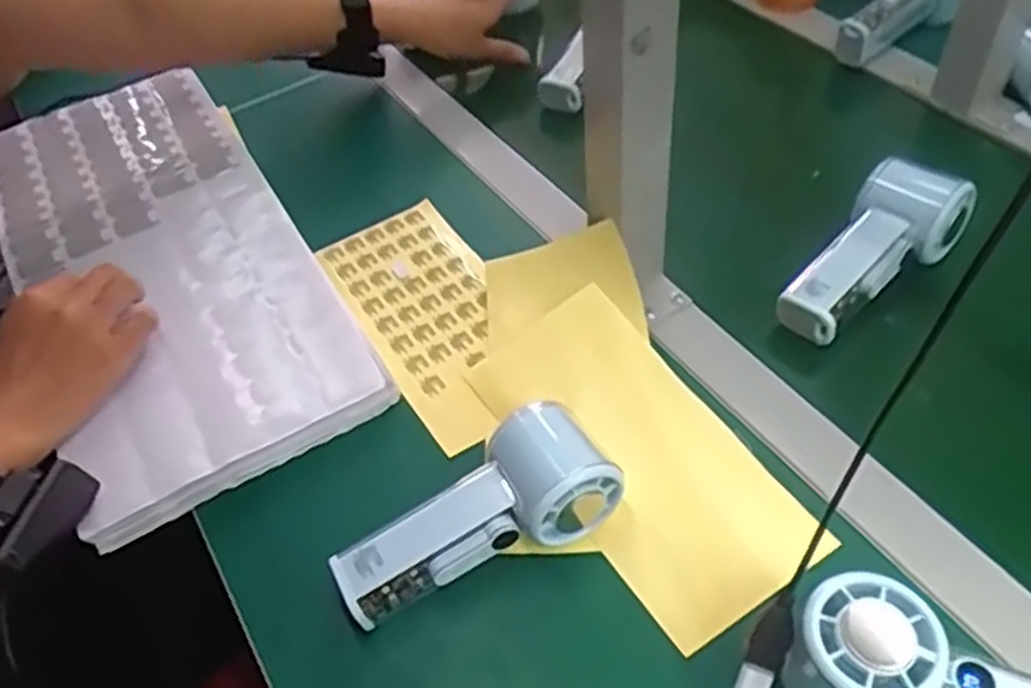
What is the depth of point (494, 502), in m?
0.412
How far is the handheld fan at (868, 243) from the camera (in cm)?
55.3
